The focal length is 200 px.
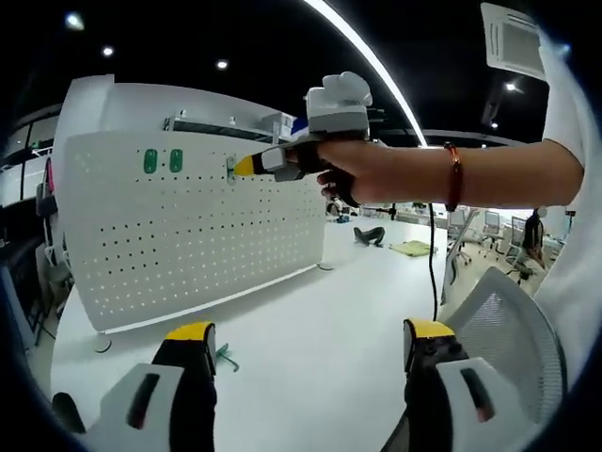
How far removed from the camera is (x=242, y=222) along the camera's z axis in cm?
43.5

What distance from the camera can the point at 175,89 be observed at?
180.1cm

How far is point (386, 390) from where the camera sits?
199mm

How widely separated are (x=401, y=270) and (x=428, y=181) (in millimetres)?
592

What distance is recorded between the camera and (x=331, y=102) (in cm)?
17.5

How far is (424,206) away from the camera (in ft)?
11.237

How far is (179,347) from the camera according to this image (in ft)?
0.222

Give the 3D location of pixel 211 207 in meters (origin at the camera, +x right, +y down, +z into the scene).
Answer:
(-0.192, -0.047, 0.370)

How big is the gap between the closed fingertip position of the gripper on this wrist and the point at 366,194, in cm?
12.3

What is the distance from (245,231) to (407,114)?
3.749 metres

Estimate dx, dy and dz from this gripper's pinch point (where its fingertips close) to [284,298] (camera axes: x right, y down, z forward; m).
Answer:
(-0.049, 0.115, 0.338)

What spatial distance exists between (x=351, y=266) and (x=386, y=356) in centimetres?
44.0

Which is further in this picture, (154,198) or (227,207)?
(227,207)

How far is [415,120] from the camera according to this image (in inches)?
117.58

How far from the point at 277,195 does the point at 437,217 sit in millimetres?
3363

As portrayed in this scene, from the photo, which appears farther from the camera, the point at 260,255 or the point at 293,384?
the point at 260,255

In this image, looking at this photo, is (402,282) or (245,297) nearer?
(245,297)

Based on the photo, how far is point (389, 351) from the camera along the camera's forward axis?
281 mm

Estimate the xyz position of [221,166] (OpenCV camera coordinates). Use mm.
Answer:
(-173, -133, 368)

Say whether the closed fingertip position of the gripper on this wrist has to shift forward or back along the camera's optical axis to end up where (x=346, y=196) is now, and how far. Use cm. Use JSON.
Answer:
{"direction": "forward", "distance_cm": 9.8}

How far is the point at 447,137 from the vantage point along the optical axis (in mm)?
3803

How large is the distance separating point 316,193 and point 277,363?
491 millimetres

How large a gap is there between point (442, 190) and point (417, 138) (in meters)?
5.933

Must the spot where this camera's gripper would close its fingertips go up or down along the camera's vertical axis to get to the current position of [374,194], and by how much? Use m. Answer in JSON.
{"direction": "up", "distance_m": 0.085}

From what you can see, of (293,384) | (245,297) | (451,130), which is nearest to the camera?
(293,384)

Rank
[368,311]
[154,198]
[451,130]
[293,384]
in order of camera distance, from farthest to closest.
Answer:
[451,130]
[368,311]
[154,198]
[293,384]

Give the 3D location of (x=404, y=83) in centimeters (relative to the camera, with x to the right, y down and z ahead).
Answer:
(169.4, -251.8, 238.6)
